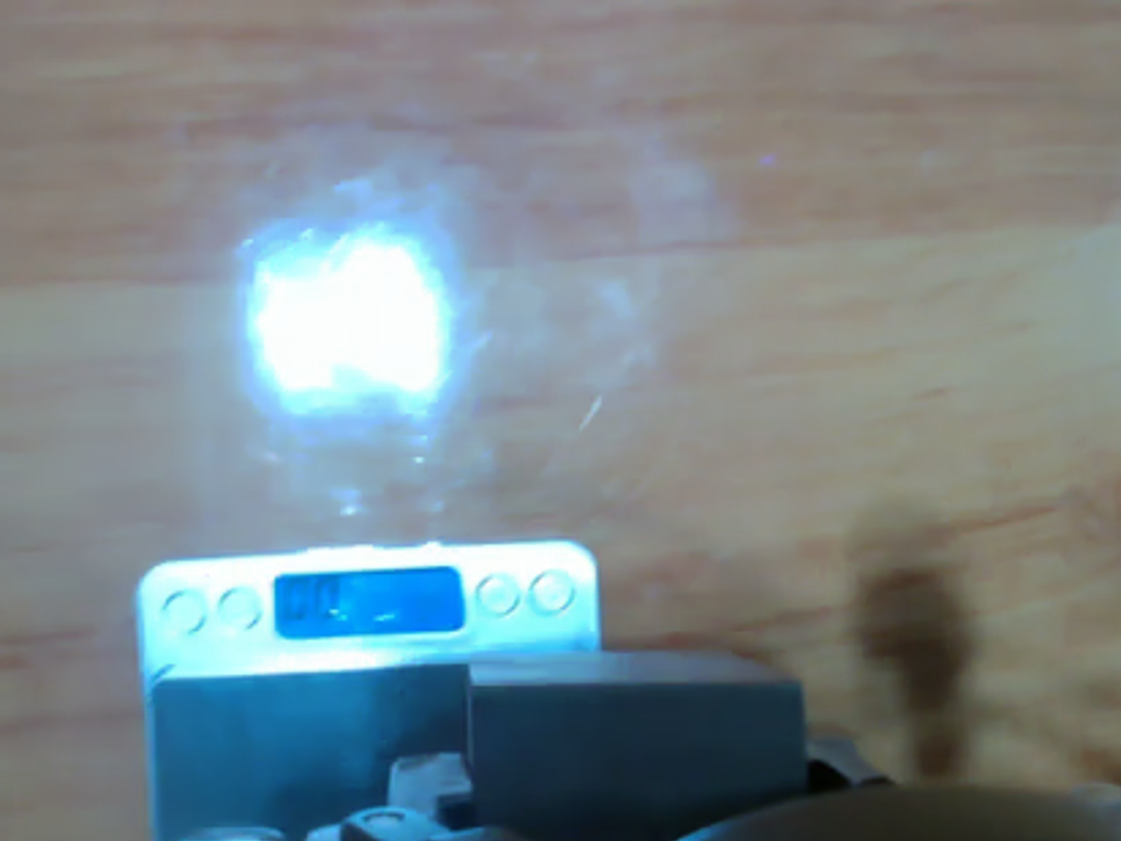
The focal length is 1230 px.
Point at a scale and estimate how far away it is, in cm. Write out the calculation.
Pixel: (284, 717)
Edges: (362, 549), (381, 790)
Size in the image = sqrt((381 - 362)^2 + (790 - 549)^2) = 242 px
Physical size ≈ 5.5 cm
Depth = focal length * physical size / size in the image = 1230 * 5.5 / 242 = 28.0 cm
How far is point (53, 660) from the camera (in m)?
0.293
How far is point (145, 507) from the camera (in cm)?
29.3
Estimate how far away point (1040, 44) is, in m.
0.293
